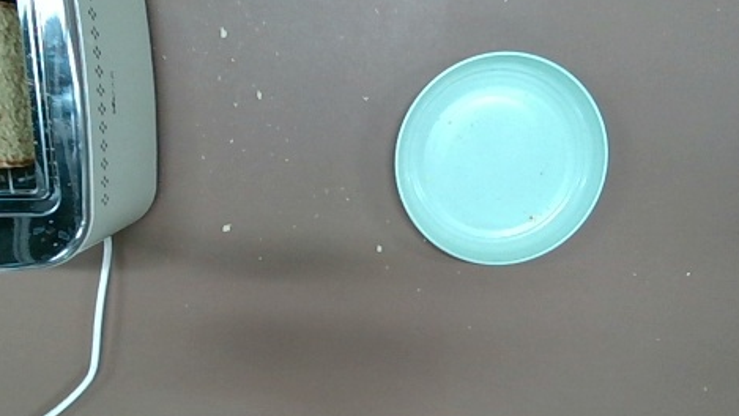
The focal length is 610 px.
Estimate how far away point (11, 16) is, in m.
0.41
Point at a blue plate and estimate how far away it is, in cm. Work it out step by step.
Location: (500, 158)
Opposite edges: (396, 158), (607, 158)
Apparent size = 607 − 396 = 211 px
Physical size ≈ 19.7 cm
Depth = focal length × physical size / apparent size = 610 × 19.7 / 211 = 57.0 cm
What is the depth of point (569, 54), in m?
0.57
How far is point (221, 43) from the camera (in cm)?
56.6
